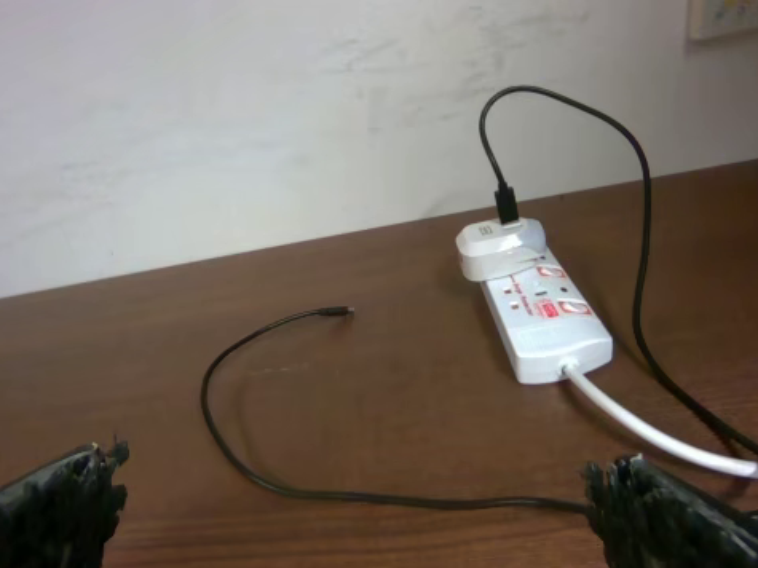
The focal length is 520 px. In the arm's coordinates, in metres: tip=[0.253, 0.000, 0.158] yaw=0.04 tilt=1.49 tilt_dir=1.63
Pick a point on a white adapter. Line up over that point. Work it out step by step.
White adapter: pixel (552, 332)
Going straight down, the gripper lands: below the picture
Gap right in the picture ≈ 0.098 m
Gap up in the picture ≈ 0.226 m
Picture right, in the arm's axes = (cos(yaw), sin(yaw)) = (cos(0.04), sin(0.04)) = (0.999, 0.040)
Picture up, in the arm's axes = (-sin(yaw), cos(yaw)) = (-0.040, 0.999)
Move = gap right · picture right + gap up · picture up = 0.098 · (0.999, 0.040) + 0.226 · (-0.040, 0.999) = (0.089, 0.230) m
Goal = tip + move = (0.253, 0.000) + (0.089, 0.230) = (0.342, 0.230) m
Length of the move = √(0.089² + 0.230²) = 0.247 m
Lined up before the move (within 0.02 m)? 0.247 ≥ 0.02, so no
